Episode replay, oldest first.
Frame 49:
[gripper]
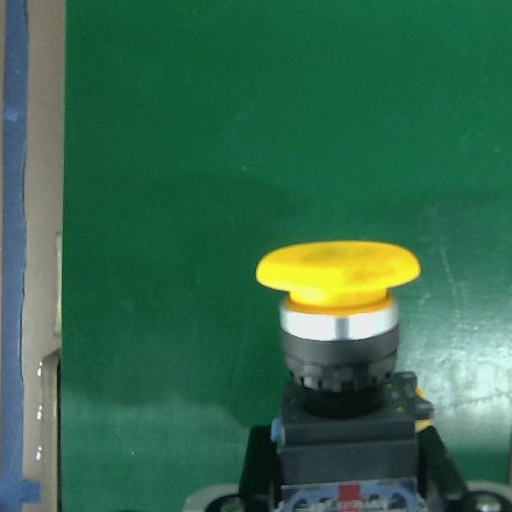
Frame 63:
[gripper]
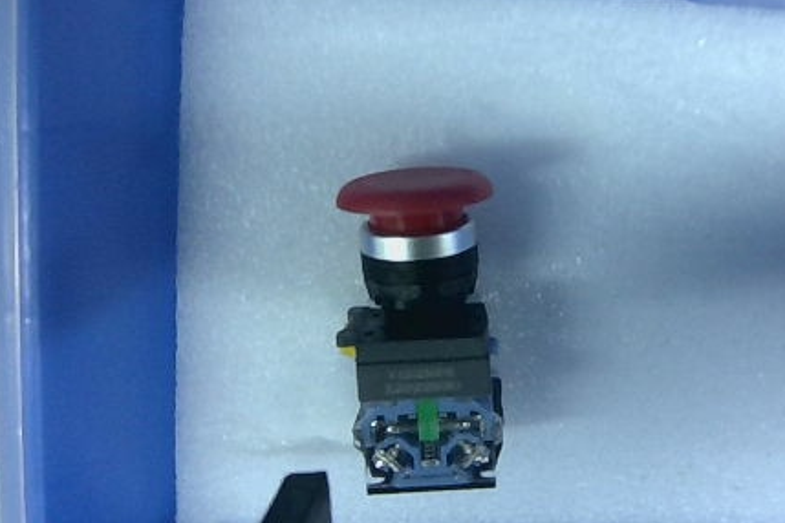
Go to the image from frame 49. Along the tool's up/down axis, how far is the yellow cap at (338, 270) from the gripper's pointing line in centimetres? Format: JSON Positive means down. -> {"down_cm": -6}
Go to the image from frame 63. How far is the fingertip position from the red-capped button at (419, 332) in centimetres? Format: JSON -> {"value_cm": 6}
